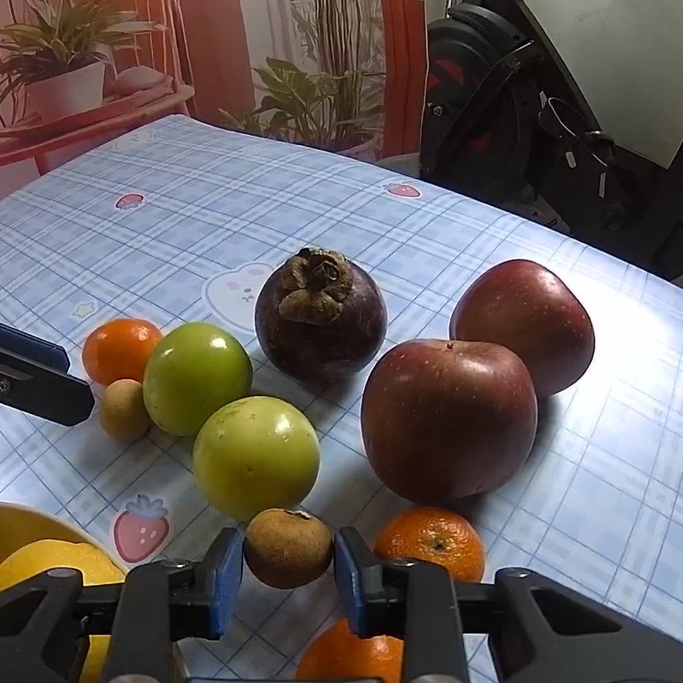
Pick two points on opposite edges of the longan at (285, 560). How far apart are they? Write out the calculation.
True size ~ 2.2 cm
Edges: (283, 590), (290, 510)
Size in pixels = sqrt((290 - 283)**2 + (590 - 510)**2) = 80 px
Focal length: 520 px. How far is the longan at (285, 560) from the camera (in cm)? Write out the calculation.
Depth = focal length * true size / size in pixels = 520 * 2.2 / 80 = 14.3 cm
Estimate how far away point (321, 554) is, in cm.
13.2
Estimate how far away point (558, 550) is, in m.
0.178
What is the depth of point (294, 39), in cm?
78.0
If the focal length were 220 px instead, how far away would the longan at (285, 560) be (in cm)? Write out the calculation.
Depth = focal length * true size / size in pixels = 220 * 2.2 / 80 = 6.1 cm
